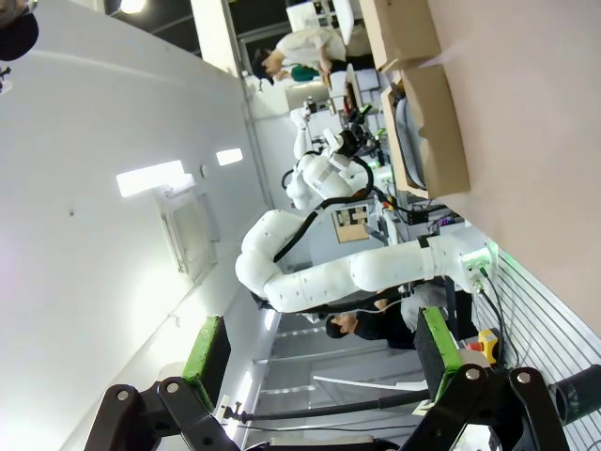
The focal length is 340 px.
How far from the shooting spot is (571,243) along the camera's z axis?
0.929 feet

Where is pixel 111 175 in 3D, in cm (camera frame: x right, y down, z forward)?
(-127.9, -38.5, 205.1)

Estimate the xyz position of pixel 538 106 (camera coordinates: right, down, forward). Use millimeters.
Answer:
(260, -137, 292)

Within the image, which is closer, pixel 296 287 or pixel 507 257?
pixel 507 257

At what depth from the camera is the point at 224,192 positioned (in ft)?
13.592

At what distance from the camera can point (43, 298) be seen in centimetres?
134.6

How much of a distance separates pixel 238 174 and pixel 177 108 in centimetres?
168.0

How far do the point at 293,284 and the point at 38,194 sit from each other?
1.455 metres

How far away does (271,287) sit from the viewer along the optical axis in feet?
3.173

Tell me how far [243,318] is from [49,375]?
2.681 metres

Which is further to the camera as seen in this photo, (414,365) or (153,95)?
(414,365)

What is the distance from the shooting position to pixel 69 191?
164.8cm

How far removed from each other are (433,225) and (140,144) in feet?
7.933

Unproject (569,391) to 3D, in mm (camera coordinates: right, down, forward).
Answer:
(414, 244, 366)

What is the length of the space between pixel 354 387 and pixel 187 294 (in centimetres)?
213.9

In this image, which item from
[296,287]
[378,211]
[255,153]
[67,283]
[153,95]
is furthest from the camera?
[255,153]

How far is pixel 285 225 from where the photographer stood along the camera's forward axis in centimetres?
105.2

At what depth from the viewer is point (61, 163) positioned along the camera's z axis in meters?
1.587

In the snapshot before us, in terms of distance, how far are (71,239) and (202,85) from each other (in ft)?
9.533

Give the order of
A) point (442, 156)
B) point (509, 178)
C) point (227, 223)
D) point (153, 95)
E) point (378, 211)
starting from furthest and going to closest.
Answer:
1. point (227, 223)
2. point (378, 211)
3. point (153, 95)
4. point (442, 156)
5. point (509, 178)

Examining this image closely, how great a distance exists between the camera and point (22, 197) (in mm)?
1285

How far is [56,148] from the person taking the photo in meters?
1.556

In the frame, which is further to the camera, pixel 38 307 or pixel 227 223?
pixel 227 223
